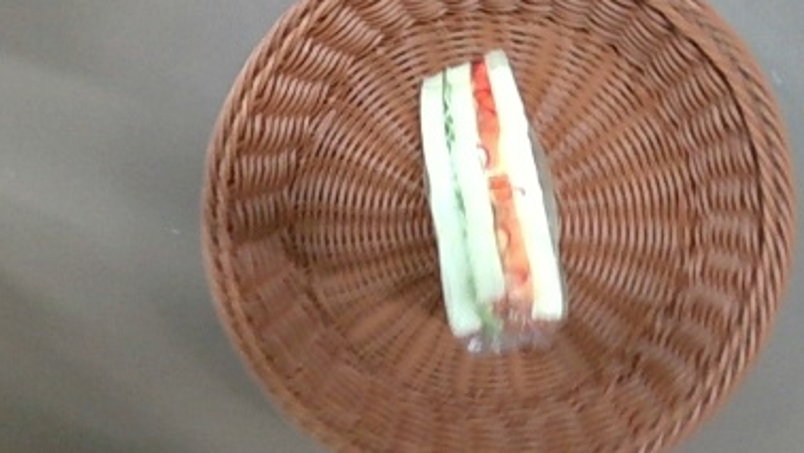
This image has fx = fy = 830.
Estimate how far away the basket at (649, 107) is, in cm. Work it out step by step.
Real size ≈ 28.9 cm
Opposite edges: (205, 212), (792, 212)
Apparent size = 792 - 205 = 587 px
Depth = focal length × real size / apparent size = 830 × 28.9 / 587 = 40.9 cm
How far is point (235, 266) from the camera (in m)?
0.433
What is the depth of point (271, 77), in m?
0.407
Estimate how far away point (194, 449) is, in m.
0.510
